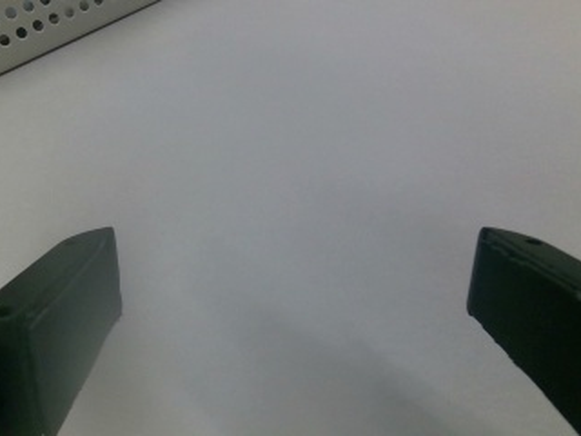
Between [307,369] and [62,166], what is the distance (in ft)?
0.603

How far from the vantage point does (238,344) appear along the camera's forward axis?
14.7 cm

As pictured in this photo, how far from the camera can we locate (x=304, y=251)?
0.173m

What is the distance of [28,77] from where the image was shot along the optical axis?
300mm

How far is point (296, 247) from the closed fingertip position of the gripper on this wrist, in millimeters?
61

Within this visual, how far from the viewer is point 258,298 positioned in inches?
6.24

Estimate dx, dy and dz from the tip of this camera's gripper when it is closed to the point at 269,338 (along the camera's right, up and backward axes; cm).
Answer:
(-0.7, -3.9, -3.5)

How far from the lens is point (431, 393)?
13.2cm

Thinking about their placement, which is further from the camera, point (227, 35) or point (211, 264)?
point (227, 35)

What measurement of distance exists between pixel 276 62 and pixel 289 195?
13.3cm

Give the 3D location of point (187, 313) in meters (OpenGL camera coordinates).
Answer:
(-0.041, -0.038, -0.156)

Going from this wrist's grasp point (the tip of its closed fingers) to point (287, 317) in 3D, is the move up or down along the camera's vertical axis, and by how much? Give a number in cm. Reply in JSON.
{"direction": "down", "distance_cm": 3.2}

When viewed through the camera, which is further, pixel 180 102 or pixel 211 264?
pixel 180 102

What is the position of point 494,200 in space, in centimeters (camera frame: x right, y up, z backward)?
(9.1, 0.8, -18.5)

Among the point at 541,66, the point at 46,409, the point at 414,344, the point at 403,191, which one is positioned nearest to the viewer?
the point at 46,409

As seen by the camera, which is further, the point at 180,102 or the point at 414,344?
the point at 180,102

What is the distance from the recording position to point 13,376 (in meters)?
0.055

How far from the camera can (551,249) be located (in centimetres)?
8.6

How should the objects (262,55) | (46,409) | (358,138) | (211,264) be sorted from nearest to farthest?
1. (46,409)
2. (211,264)
3. (358,138)
4. (262,55)

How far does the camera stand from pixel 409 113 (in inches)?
9.10

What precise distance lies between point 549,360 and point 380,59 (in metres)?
0.238

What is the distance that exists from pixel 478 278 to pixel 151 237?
0.459 feet

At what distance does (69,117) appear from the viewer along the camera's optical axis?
0.839 ft

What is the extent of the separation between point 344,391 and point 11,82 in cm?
33.5

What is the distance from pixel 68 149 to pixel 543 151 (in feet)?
0.863

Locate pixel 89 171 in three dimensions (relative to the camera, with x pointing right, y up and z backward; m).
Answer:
(-0.115, 0.027, -0.217)

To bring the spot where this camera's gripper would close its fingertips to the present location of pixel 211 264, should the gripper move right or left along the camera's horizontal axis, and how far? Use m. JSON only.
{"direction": "left", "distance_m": 0.034}
